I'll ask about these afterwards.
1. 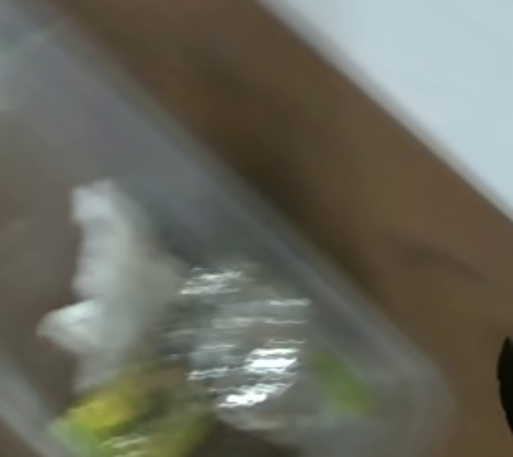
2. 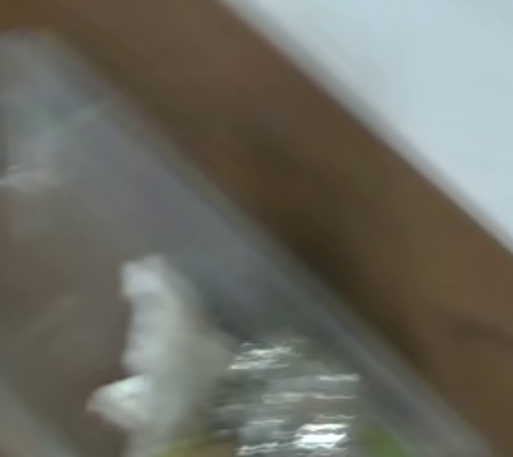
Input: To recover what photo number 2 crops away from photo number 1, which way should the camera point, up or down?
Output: down
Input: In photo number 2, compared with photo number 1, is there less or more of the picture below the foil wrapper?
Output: less
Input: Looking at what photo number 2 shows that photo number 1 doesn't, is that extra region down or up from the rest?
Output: up
